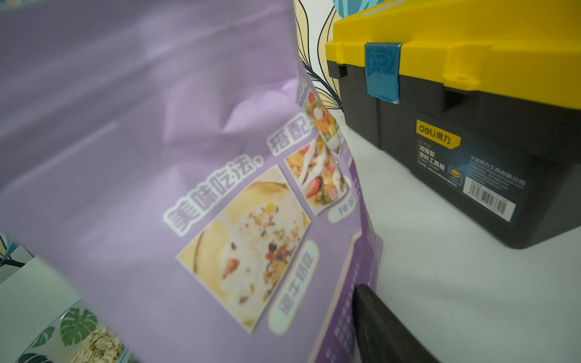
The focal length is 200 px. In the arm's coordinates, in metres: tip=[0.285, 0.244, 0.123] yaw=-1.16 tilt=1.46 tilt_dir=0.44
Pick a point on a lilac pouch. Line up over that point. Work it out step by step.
Lilac pouch: at (180, 188)
Where the gripper would land: (287, 295)
Gap right in the image ≈ -0.007 m
Gap up in the image ≈ -0.010 m (measured in the arm's xy plane; from this camera angle, the point appears above the landing spot)
Image right, in the arm's axes = (cos(yaw), sin(yaw)) = (cos(-1.16), sin(-1.16)) = (0.399, -0.917)
Image up, in the arm's axes = (-sin(yaw), cos(yaw)) = (0.917, 0.399)
Move = gap right × image right + gap up × image up = -0.007 × (0.399, -0.917) + (-0.010) × (0.917, 0.399) = (-0.012, 0.002) m
New position = tip + move = (0.285, 0.244) + (-0.012, 0.002) = (0.273, 0.246) m
Distance to move = √((-0.012)² + 0.002²) = 0.012 m
Lined up to begin with (within 0.02 m)? 0.012 < 0.02, so yes
